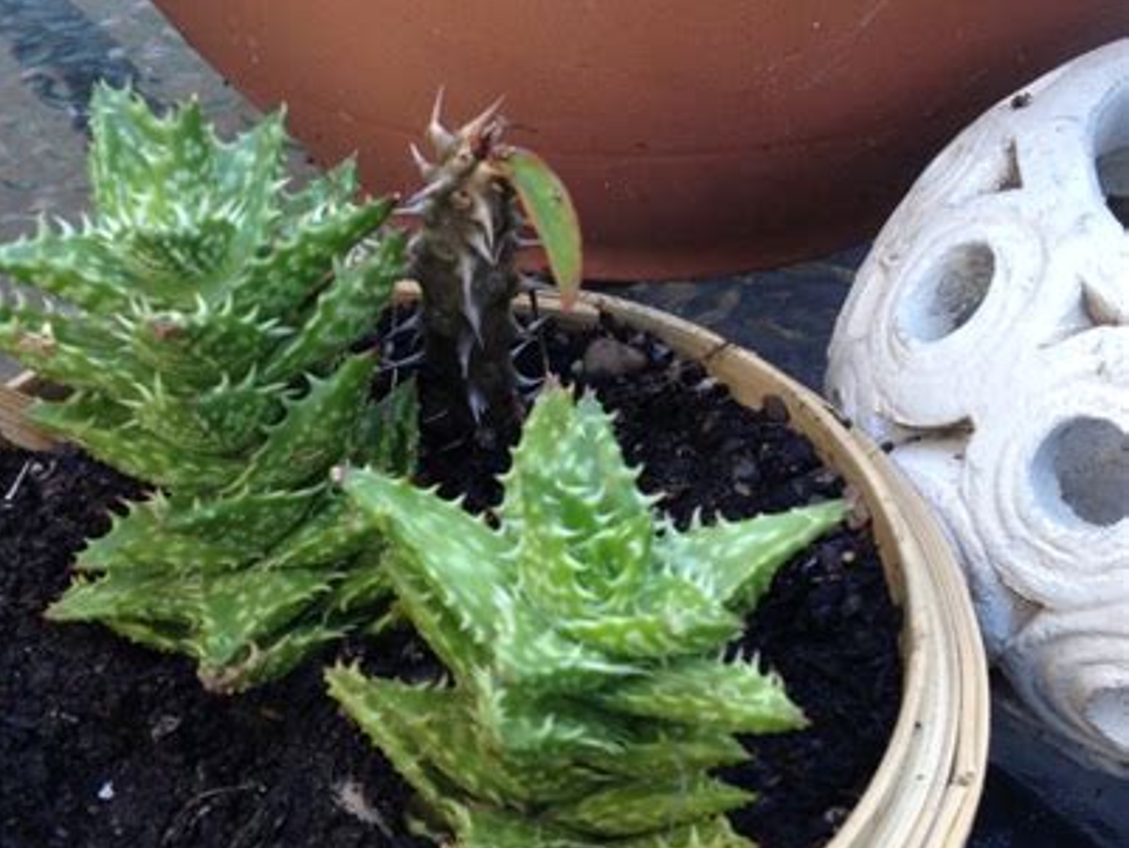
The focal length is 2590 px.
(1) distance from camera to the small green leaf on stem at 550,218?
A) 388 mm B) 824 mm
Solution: A
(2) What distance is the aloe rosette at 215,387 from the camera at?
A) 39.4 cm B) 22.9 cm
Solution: A
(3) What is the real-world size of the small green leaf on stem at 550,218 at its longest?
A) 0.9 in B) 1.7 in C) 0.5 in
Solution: A
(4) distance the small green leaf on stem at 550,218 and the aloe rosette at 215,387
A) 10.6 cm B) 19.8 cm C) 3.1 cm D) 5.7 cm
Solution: D
